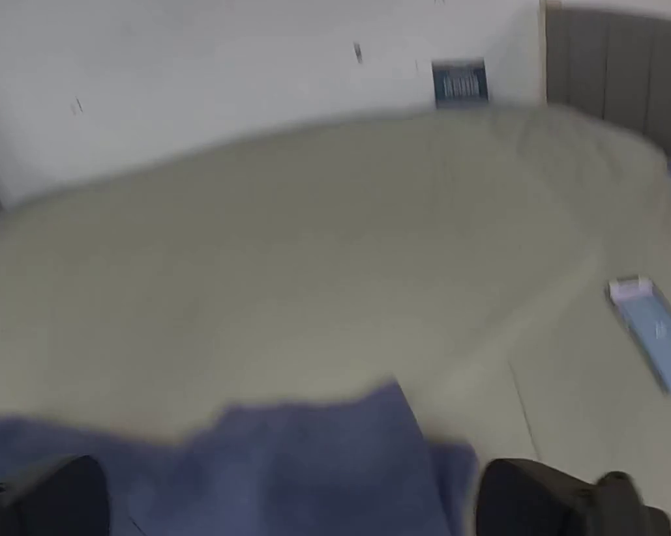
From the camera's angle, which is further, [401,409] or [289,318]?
[289,318]

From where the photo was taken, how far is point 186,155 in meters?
1.002

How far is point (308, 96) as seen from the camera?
3.521 feet

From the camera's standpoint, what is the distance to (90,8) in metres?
0.825

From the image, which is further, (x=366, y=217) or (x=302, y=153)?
(x=302, y=153)

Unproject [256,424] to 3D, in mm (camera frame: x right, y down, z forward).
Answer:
(-63, 127, 279)

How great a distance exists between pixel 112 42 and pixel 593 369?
4.587 feet

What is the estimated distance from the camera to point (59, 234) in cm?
71.6

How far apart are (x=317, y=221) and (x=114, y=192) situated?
66.7 centimetres

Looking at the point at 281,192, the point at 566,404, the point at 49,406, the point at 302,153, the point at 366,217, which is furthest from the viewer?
the point at 302,153

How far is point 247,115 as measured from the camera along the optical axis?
3.601 ft

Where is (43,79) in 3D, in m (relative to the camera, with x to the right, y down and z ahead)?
(-1.017, -0.700, 0.934)

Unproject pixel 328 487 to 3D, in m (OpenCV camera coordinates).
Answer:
(-0.002, 0.152, 0.229)

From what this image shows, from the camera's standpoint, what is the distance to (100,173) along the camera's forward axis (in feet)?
3.831

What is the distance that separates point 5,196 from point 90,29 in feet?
2.833

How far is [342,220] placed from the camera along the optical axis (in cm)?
52.9

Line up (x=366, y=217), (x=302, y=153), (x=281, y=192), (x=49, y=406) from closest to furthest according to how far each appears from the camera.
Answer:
(x=49, y=406) → (x=366, y=217) → (x=281, y=192) → (x=302, y=153)

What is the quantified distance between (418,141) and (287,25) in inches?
22.68

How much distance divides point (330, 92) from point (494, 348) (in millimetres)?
982

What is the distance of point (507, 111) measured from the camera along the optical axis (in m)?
0.866

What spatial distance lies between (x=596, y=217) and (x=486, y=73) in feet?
2.670

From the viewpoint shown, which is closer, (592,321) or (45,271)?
(592,321)

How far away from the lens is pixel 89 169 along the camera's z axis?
115.4 cm
